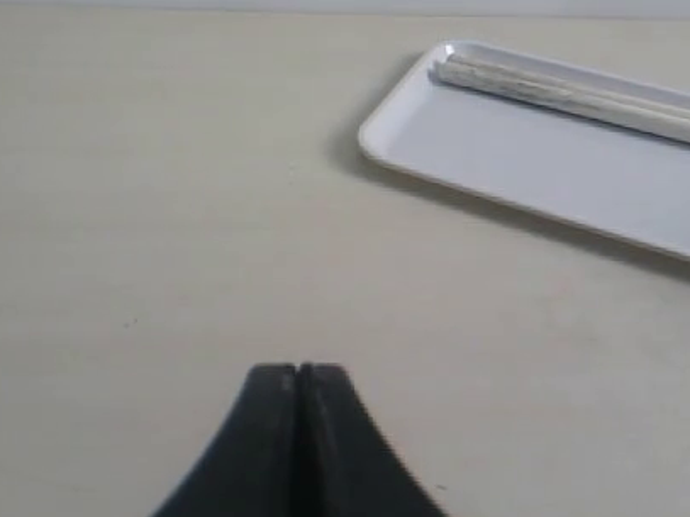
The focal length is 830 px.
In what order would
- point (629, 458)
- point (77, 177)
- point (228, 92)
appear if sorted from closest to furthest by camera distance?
1. point (629, 458)
2. point (77, 177)
3. point (228, 92)

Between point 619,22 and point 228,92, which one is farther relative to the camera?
point 619,22

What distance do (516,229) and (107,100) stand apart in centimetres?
26.5

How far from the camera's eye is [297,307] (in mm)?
389

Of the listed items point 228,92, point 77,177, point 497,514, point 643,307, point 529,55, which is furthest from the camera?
point 529,55

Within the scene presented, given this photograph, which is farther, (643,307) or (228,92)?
(228,92)

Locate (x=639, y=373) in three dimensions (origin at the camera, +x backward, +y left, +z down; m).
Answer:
(-0.380, -0.128, 0.050)

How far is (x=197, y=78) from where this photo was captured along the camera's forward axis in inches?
21.75

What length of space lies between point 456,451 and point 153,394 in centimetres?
12.3

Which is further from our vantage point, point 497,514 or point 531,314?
point 531,314

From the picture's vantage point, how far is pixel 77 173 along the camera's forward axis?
454mm

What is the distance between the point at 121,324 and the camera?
0.368 meters

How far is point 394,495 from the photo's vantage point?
84 millimetres

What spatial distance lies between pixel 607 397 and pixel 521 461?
5.7 centimetres

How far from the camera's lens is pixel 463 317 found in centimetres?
39.6

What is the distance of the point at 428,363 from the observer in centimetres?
37.0

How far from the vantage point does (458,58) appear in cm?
59.3

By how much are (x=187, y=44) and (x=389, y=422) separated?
359 mm

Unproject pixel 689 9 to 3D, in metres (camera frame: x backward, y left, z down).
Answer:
(-0.717, -0.290, -0.212)

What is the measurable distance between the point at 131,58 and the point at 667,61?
1.310ft

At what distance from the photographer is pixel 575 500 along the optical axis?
0.325 metres

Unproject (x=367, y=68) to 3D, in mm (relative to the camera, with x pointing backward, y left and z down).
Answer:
(-588, -16, -135)

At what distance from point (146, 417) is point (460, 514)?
0.125m
